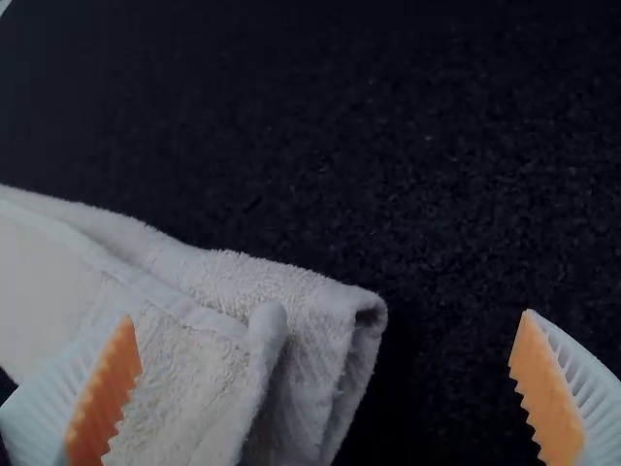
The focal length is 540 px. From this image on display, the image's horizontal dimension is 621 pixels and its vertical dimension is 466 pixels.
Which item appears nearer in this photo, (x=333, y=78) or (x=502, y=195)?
(x=502, y=195)

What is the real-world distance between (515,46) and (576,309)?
0.316 ft

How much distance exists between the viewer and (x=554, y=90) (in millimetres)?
154

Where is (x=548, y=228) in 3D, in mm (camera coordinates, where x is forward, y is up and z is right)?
(140, 4, 66)

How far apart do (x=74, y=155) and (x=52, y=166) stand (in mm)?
23

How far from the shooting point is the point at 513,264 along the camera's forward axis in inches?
5.56

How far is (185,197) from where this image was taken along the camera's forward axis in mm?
213

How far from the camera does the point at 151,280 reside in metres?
0.188

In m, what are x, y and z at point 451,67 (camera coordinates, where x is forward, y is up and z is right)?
(0.176, 0.062, 0.047)

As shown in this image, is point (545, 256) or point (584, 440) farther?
point (545, 256)

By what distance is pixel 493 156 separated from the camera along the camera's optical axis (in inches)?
6.15

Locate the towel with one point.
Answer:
[205,360]

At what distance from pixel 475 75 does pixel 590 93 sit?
4.2 centimetres

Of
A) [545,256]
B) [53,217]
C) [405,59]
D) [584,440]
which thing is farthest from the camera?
[53,217]

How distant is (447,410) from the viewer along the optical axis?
0.135m

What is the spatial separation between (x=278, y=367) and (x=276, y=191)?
2.73 inches

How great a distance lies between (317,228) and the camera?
176 mm

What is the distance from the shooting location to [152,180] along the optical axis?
0.747ft
